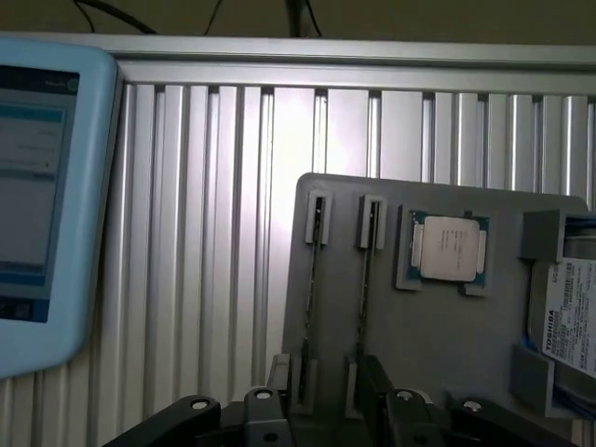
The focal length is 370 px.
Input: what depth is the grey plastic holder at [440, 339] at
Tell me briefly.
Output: 256 millimeters.
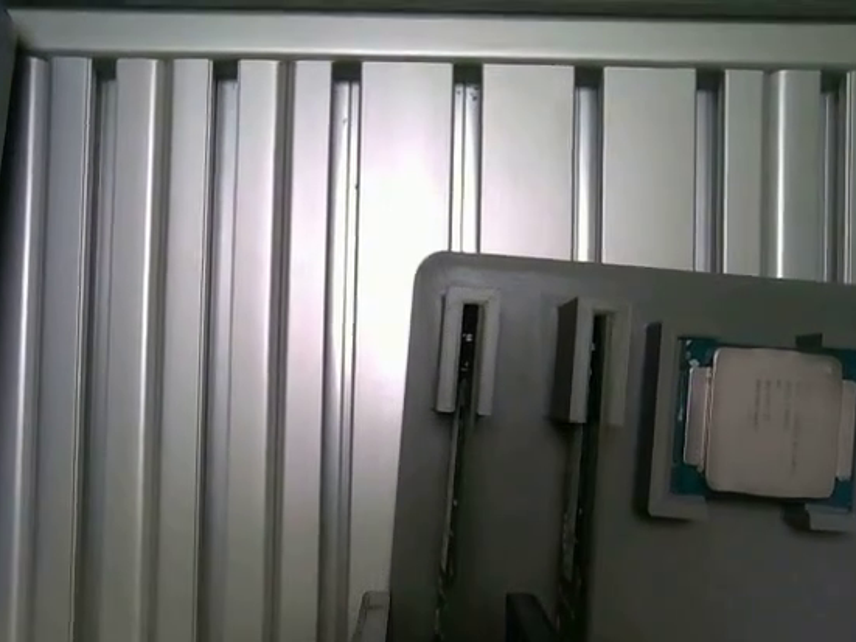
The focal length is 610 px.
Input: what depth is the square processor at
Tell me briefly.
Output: 174 millimeters.
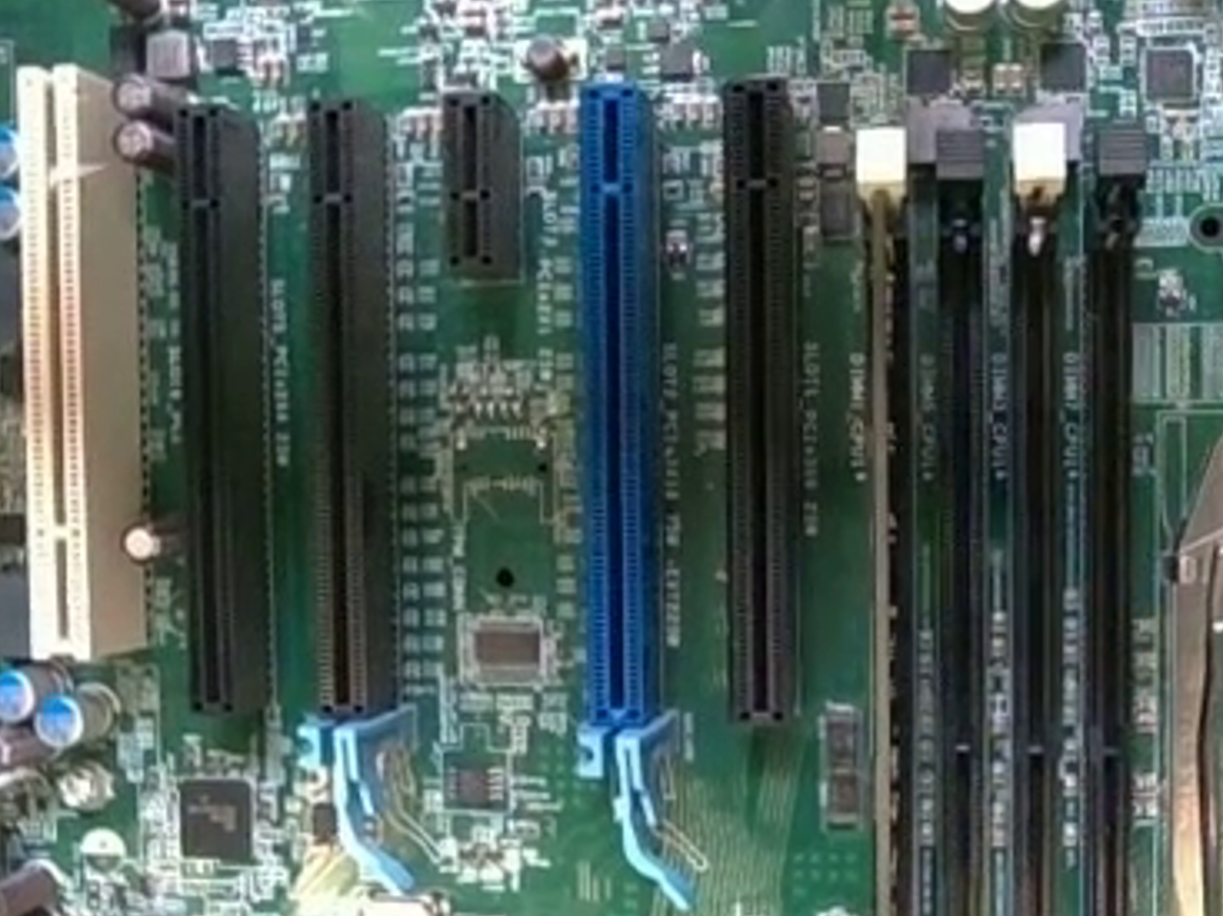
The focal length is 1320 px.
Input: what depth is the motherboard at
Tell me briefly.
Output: 185 millimeters.
